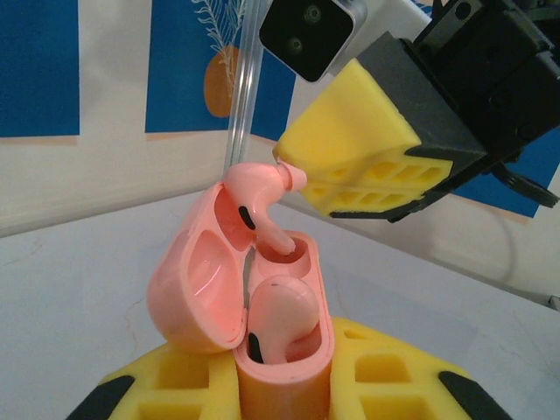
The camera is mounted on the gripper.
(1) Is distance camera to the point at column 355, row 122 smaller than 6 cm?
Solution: nope
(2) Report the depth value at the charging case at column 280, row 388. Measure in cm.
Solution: 6 cm
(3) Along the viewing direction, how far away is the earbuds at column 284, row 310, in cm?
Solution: 7 cm
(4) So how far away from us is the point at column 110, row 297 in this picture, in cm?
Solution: 39 cm
